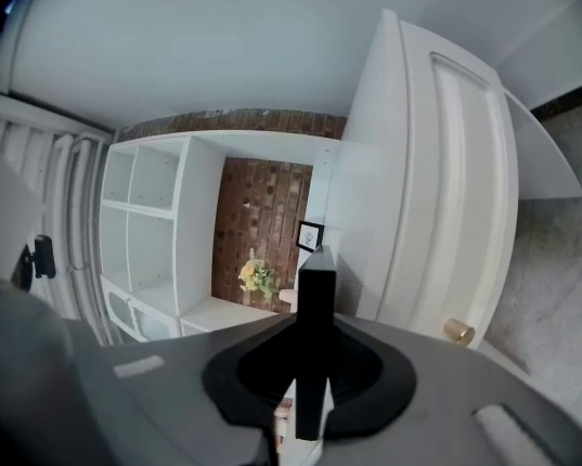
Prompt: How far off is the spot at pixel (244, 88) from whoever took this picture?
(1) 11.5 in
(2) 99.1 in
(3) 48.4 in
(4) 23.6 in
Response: (4)

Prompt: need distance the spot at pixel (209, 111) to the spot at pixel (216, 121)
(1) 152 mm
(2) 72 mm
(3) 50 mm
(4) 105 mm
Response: (4)

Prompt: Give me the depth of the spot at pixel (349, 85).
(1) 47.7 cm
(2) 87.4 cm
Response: (1)

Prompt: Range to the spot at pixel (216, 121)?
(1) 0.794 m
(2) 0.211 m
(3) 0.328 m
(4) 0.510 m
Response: (1)

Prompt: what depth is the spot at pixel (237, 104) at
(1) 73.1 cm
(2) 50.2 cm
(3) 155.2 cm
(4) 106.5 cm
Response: (1)

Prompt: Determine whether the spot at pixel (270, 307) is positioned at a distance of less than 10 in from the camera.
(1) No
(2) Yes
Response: (1)

